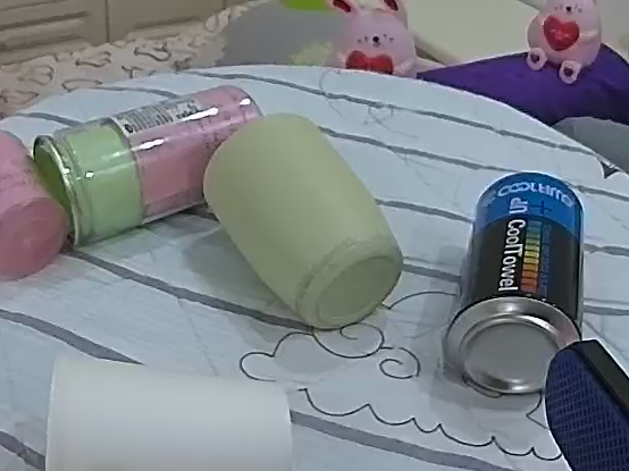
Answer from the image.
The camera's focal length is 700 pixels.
Looking at the pale green cup at column 282, row 194, would the white paper cup at column 143, row 446 have to come closer to the camera or go farther from it to end up there?
farther
Moving the pale green cup at column 282, row 194 horizontally to reach the white paper cup at column 143, row 446: right or left?
left
Hey, can you tell me if the pale green cup at column 282, row 194 is narrower than 0.03 meters?
No
Which way does the white paper cup at column 143, row 446 have to go in the picture to reach the pale green cup at column 282, row 194? Up or down?
up
